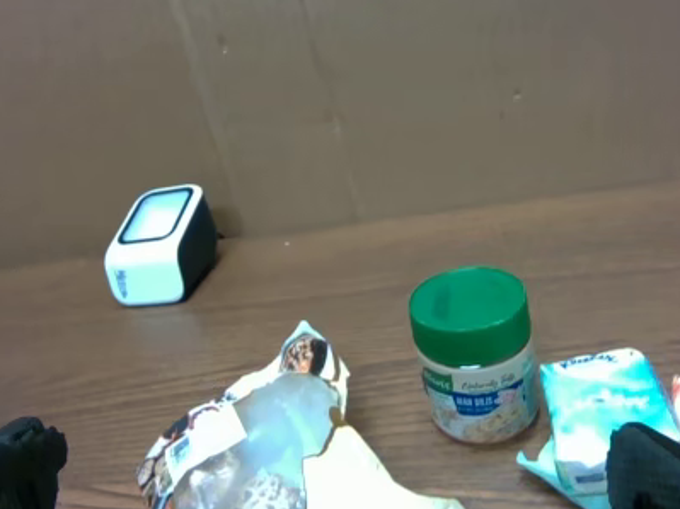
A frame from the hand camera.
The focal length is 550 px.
Q: If this photo were rotated 90 degrees counterclockwise, would the green lid end up nearer the bottom or top?
A: top
Q: Is the pixel column number of the green lid higher than that of the image's centre column?
A: yes
